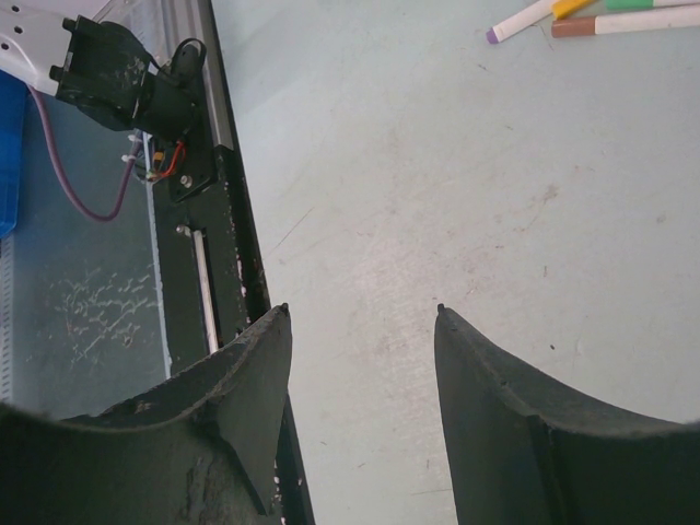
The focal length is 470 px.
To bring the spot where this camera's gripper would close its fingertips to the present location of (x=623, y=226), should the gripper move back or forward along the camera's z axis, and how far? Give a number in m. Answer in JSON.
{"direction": "forward", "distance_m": 0.152}

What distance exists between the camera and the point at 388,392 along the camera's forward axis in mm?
374

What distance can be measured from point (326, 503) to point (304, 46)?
0.439 m

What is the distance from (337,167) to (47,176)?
0.555 m

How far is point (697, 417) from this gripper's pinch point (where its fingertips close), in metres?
0.240

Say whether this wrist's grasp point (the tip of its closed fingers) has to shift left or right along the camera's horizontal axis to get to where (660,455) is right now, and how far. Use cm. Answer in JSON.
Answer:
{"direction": "right", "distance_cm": 2.3}

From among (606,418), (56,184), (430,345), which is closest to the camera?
(606,418)

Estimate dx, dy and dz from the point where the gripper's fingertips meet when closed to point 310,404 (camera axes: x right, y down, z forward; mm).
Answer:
(-38, 106, 263)

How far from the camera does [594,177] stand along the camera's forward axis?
31.7 cm

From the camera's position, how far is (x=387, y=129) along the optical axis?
1.370 ft

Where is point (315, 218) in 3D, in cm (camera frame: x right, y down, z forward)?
(-3.2, -4.2, 44.5)

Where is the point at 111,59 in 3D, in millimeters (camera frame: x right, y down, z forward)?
(-228, -194, 456)

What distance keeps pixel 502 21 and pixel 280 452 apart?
1.355 feet

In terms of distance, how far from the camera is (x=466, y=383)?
0.100m

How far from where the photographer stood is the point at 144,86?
49.0 cm

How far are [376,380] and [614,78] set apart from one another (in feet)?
0.931

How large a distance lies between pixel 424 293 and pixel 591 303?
0.120m

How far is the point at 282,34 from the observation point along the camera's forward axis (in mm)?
517

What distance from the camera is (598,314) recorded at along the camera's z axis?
0.301 metres

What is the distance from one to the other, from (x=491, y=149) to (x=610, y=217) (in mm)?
102

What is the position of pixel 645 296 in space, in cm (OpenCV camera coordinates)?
(18.6, 2.2, 28.8)

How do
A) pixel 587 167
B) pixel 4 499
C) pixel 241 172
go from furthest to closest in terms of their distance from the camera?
pixel 241 172 > pixel 587 167 > pixel 4 499

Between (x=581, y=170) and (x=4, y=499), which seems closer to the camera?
(x=4, y=499)

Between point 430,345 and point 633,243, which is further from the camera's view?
point 430,345

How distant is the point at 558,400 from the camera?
0.249 ft

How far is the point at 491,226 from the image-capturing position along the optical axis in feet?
1.152

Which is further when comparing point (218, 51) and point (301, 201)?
point (218, 51)
